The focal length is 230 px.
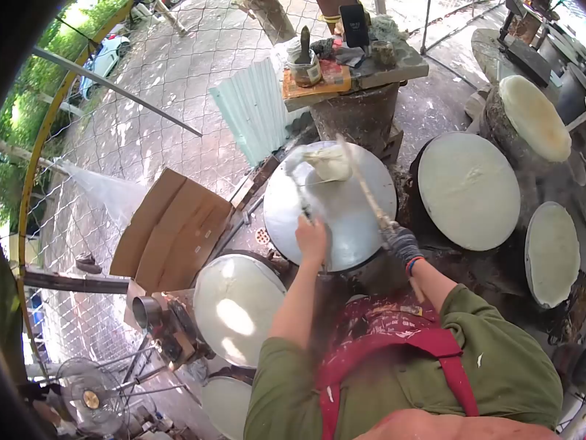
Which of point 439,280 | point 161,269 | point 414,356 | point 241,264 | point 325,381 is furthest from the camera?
point 161,269

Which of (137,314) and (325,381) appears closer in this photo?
(325,381)

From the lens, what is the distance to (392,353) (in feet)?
0.761

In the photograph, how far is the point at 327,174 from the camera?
2.090 feet

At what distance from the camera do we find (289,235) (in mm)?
647

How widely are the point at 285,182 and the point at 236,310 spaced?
43.1cm

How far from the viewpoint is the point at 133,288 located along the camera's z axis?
1.160 meters

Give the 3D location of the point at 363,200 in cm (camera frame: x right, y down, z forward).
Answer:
(19.6, -5.5, 61.3)

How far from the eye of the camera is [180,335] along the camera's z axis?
76.0 centimetres

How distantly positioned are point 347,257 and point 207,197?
3.470 ft

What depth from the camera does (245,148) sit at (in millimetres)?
1233

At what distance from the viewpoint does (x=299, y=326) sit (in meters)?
0.415

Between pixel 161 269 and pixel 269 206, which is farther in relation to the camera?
pixel 161 269

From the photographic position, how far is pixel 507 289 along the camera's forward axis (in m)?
0.601

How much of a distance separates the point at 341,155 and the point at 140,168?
2.672 m

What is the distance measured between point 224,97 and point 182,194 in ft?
2.259

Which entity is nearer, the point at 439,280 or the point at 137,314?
the point at 439,280

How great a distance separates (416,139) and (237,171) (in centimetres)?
140.8

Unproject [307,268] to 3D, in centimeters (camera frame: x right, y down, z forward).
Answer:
(3.0, 10.5, 48.4)

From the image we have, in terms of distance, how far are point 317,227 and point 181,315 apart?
0.708 metres

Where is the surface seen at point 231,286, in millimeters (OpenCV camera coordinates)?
(-199, 206, 681)

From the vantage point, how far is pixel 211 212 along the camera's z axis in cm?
150.3

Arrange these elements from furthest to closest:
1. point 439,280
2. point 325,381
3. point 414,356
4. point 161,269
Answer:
point 161,269 → point 439,280 → point 325,381 → point 414,356
